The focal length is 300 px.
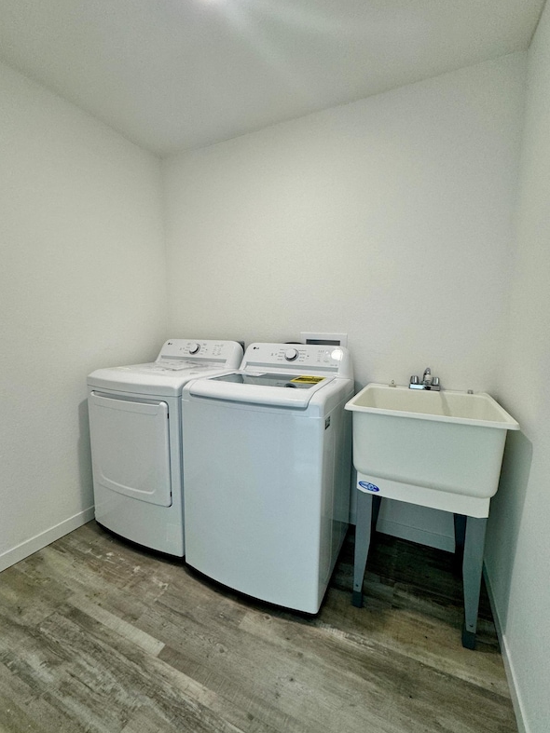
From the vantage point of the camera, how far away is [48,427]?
1592 mm

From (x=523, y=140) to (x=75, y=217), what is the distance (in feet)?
7.13

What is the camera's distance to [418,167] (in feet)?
4.84

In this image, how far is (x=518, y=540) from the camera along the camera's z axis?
1024 mm

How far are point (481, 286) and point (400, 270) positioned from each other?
1.21 feet

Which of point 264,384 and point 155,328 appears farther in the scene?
point 155,328

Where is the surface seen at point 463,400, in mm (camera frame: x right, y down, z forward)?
(877, 156, 1417)

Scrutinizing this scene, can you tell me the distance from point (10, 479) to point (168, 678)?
44.5 inches

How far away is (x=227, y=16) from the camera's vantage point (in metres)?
1.13

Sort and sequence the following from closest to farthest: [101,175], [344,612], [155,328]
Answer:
[344,612] → [101,175] → [155,328]

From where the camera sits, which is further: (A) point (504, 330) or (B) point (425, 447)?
(A) point (504, 330)

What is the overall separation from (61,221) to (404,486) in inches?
81.2

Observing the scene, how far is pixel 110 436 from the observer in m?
1.55

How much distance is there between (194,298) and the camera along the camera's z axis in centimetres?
216

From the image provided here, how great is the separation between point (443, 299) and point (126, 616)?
1.97 metres

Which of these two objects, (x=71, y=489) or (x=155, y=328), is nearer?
(x=71, y=489)

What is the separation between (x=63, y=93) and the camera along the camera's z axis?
1.54 m

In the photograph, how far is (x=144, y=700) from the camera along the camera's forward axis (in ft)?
3.11

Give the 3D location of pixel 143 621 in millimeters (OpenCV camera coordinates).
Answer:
(-518, 1003, 1200)

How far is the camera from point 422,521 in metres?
1.66

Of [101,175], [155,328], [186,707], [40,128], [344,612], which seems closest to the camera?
[186,707]

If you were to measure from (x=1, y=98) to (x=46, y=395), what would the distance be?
1.37 m

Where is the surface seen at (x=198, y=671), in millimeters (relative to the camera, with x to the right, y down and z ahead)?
(-259, 1024, 1028)
